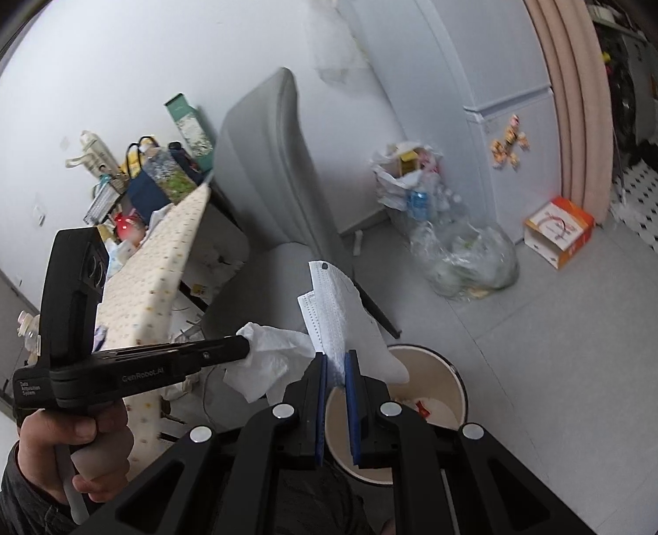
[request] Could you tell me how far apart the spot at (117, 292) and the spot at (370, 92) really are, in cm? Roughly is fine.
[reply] about 115 centimetres
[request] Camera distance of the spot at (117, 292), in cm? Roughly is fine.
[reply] about 48 centimetres
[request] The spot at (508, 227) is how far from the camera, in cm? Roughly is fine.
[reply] about 83 centimetres
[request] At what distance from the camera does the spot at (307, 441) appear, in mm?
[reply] about 63 millimetres
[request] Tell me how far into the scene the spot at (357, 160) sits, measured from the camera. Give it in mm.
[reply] about 1156 millimetres
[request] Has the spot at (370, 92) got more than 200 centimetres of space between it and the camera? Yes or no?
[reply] no
